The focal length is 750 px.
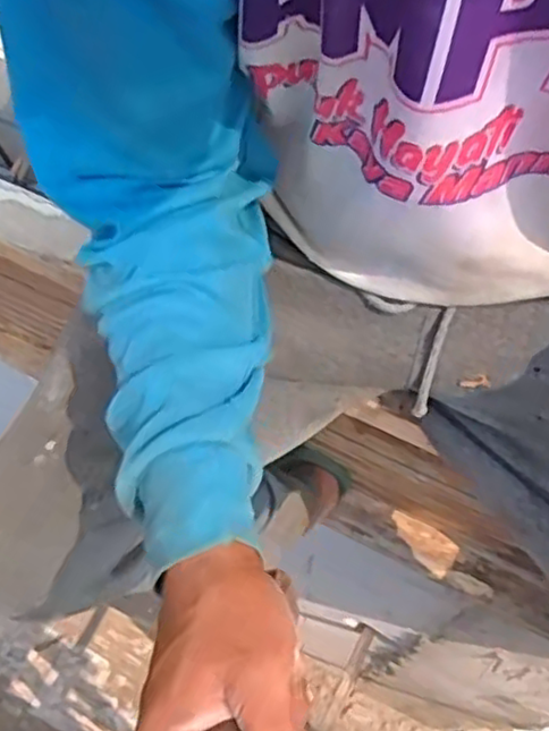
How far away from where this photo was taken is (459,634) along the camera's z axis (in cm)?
141.5

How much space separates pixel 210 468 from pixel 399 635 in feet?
4.846

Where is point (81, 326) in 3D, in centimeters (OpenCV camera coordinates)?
(-13.9, -2.7, 54.0)

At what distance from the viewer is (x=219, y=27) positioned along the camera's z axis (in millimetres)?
327

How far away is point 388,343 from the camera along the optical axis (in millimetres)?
498

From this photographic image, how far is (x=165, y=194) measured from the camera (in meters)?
0.389

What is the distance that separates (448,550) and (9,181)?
0.640 metres

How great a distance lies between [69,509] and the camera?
1.663ft

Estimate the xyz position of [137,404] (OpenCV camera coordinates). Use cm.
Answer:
(-6.6, 1.9, 36.1)

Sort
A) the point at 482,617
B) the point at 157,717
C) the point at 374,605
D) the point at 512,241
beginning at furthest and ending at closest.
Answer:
the point at 374,605 > the point at 482,617 > the point at 512,241 > the point at 157,717

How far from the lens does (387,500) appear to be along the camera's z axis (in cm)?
92.4

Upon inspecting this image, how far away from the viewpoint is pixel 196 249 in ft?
1.301

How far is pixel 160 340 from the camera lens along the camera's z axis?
37.0 cm

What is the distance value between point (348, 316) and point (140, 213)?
17.7cm

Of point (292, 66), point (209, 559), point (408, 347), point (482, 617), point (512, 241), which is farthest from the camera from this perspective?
point (482, 617)

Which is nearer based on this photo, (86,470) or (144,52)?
(144,52)

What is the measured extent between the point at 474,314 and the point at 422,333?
35 millimetres

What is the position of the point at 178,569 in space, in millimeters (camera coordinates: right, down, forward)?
(-41, 88, 316)

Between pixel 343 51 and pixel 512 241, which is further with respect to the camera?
pixel 512 241

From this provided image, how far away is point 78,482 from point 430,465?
37.5cm

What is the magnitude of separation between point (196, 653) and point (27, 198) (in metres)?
0.538

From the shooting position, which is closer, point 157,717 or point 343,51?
point 157,717

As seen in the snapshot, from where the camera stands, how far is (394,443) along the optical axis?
75.7 centimetres
